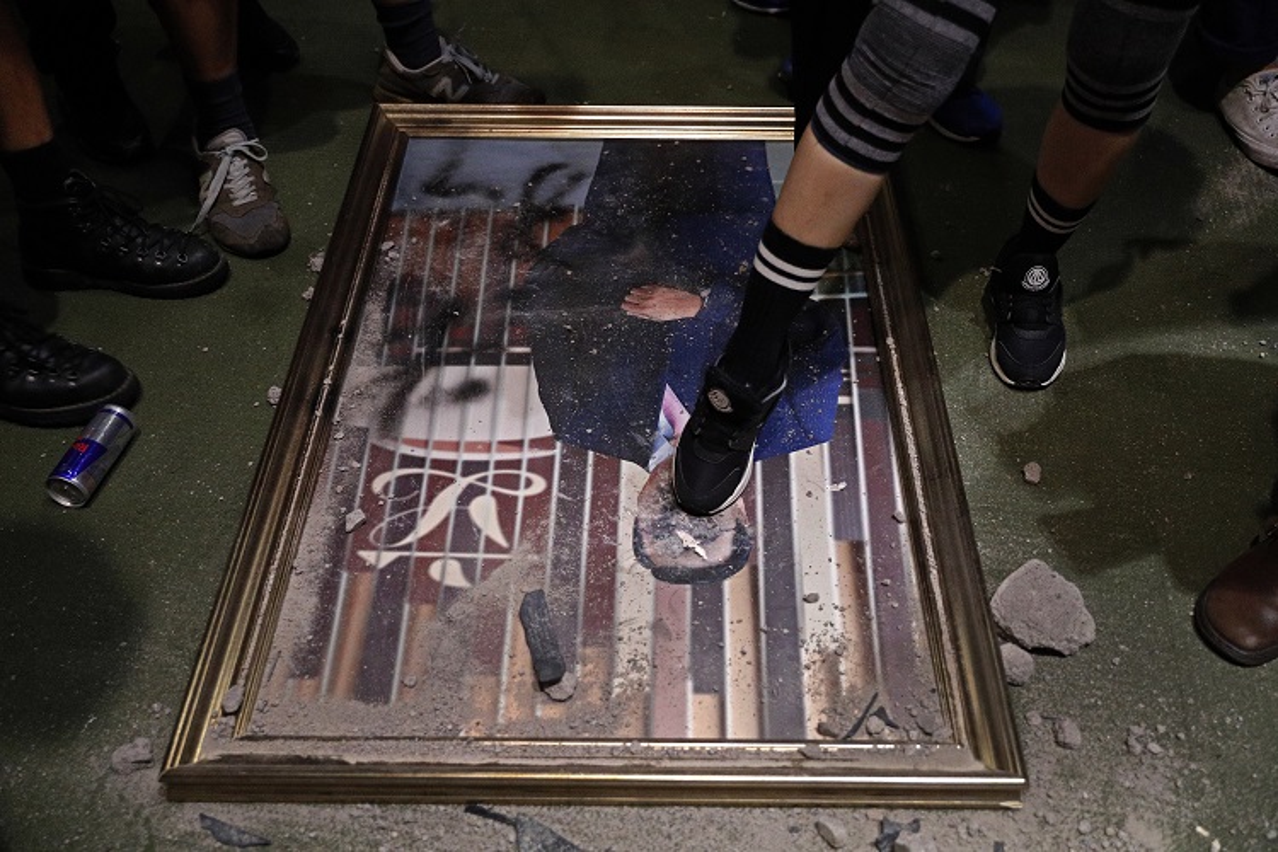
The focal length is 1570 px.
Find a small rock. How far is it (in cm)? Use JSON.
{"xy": [1043, 610], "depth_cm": 175.5}
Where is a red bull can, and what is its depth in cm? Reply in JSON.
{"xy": [91, 455], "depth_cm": 187.8}
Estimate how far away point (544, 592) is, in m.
1.77
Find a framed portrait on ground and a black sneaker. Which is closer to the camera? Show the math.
Framed portrait on ground: pixel (563, 522), depth: about 182.7 cm
Black sneaker: pixel (111, 247), depth: about 207.5 cm
Depths: 182.7 < 207.5
Answer: framed portrait on ground
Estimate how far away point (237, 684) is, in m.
1.70
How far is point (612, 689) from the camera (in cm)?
170.2
